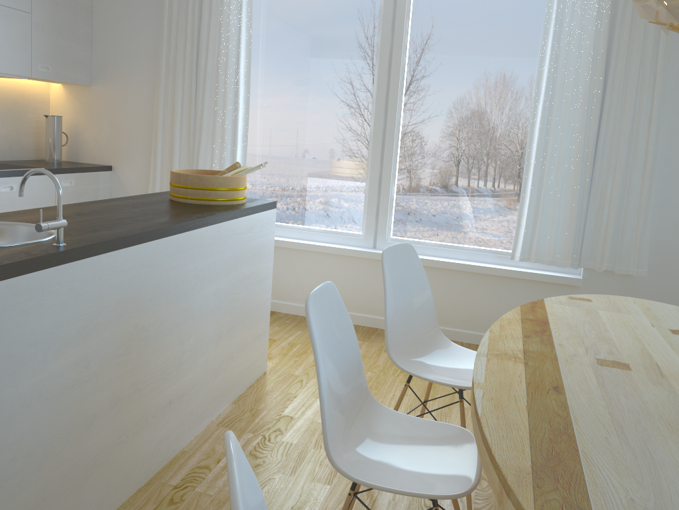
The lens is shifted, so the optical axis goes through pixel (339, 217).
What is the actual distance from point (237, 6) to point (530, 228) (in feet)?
8.17

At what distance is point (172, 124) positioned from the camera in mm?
4301

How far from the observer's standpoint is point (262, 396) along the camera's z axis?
116 inches

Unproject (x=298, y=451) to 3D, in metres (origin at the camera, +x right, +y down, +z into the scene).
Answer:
(-0.17, 0.98, 2.46)

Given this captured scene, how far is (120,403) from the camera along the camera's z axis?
1.97 meters

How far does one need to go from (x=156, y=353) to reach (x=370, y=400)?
0.83 meters

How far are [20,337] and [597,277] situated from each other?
327cm

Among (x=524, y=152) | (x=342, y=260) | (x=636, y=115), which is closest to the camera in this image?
(x=636, y=115)

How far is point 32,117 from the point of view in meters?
4.52

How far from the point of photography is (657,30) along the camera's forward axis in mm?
3396

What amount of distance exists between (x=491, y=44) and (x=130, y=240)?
2.78 m

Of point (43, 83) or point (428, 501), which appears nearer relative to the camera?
point (428, 501)

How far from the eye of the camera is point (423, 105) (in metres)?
3.96

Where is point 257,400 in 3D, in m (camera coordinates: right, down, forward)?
(-0.40, 0.90, 2.90)

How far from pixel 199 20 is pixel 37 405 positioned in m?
3.23

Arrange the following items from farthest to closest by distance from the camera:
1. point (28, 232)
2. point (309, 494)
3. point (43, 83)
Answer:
point (43, 83), point (309, 494), point (28, 232)

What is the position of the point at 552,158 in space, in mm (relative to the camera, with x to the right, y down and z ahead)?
(1299, -363, 3587)

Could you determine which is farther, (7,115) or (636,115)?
(7,115)

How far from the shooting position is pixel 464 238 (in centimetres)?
398

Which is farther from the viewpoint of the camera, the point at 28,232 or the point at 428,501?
the point at 428,501

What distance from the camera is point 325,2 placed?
4059 mm

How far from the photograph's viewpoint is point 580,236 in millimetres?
3572

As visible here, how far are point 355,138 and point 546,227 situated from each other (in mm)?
1402
